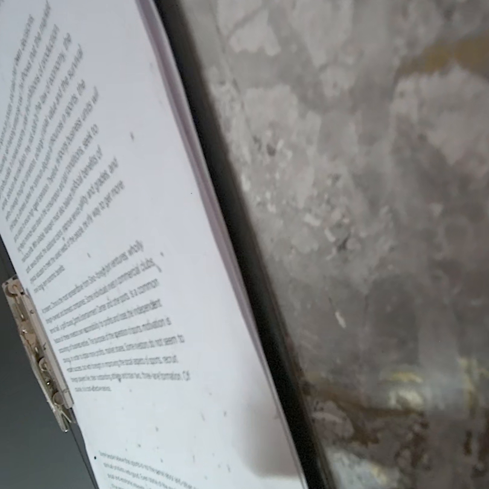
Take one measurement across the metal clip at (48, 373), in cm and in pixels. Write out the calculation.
Physical span ~ 8.8 cm
Edges: (9, 280), (70, 424)
Span in the image = sqrt((70 - 9)**2 + (424 - 280)**2) = 156 px
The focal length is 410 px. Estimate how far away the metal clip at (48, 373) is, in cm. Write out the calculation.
Depth = focal length * physical span / span in the image = 410 * 8.8 / 156 = 23.1 cm
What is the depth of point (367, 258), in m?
0.070
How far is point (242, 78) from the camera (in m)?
0.077
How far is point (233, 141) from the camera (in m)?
0.084
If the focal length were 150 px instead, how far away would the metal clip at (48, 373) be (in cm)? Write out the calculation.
Depth = focal length * physical span / span in the image = 150 * 8.8 / 156 = 8.5 cm
